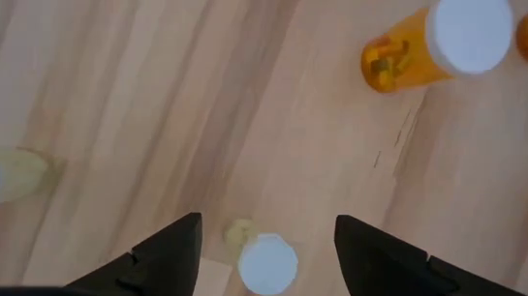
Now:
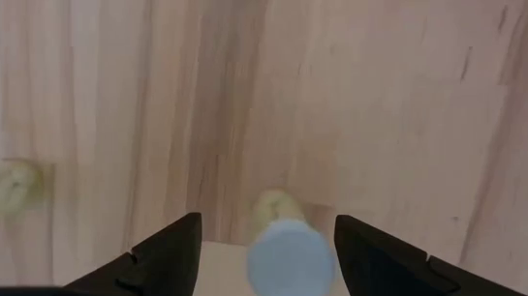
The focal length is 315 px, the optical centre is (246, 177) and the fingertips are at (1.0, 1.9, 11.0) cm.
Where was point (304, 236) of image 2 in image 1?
[282, 248]
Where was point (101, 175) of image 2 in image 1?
[107, 180]
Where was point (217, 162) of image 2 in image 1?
[206, 190]
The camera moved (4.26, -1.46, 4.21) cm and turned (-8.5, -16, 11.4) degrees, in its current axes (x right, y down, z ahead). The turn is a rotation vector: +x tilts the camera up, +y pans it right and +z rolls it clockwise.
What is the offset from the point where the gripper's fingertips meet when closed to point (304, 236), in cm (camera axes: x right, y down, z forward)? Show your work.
In image 1: (282, 248)
Lens distortion: small
Corrected for the turn = (282, 248) rotated by (8.5, 16, -11.4) degrees = (384, 186)
Parallax in x = 384 - 304 = 80 px
Pixels from centre = 384 - 246 = 138 px
Depth = (focal length * move right - pixels from centre * move ahead) / parallax = (315 * 4.26 - 138 * 4.21) / 80 = (1341.9 - 580.98) / 80 = 760.92 / 80 = 9.5 cm
Right of the camera = (x - centre x) * depth / focal length = (304 - 246) * 9.5 / 315 = 1.7 cm
Down from the camera = (y - centre y) * depth / focal length = (236 - 177) * 9.5 / 315 = 1.8 cm
From the fingertips = (right, down, depth) - fingertips = (1.7, 1.8, 9.5) - (1.0, 1.9, 11.0) = (0.7, -0.1, -1.5) cm
Would closing now pinch that exact spot? yes
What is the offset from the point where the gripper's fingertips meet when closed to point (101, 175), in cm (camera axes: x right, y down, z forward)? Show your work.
In image 1: (107, 180)
Lens distortion: small
Corrected for the turn = (107, 180) rotated by (8.5, 16, -11.4) degrees = (201, 152)
Parallax in x = 201 - 101 = 100 px
Pixels from centre = 201 - 246 = -45 px
Depth = (focal length * move right - pixels from centre * move ahead) / parallax = (315 * 4.26 - (-45) * 4.21) / 100 = (1341.9 - (-189.45)) / 100 = 1531.35 / 100 = 15.3 cm
Right of the camera = (x - centre x) * depth / focal length = (101 - 246) * 15.3 / 315 = -7.0 cm
Down from the camera = (y - centre y) * depth / focal length = (175 - 177) * 15.3 / 315 = -0.1 cm
From the fingertips = (right, down, depth) - fingertips = (-7.0, -0.1, 15.3) - (1.0, 1.9, 11.0) = (-8.0, -2.0, 4.3) cm
Would closing now pinch that exact spot? no
